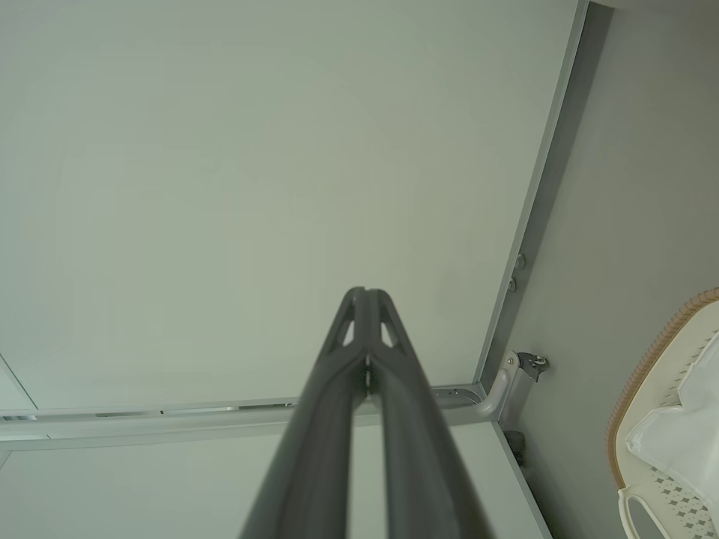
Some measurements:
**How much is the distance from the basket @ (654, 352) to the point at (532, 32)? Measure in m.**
0.510 meters

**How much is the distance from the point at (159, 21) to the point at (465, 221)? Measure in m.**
0.623 meters

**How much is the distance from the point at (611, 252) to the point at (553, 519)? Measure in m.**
0.606 meters

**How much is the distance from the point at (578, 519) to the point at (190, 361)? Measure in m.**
0.892 meters

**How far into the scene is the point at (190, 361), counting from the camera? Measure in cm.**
86.4 centimeters

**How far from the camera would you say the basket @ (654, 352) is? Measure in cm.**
38.5 centimeters

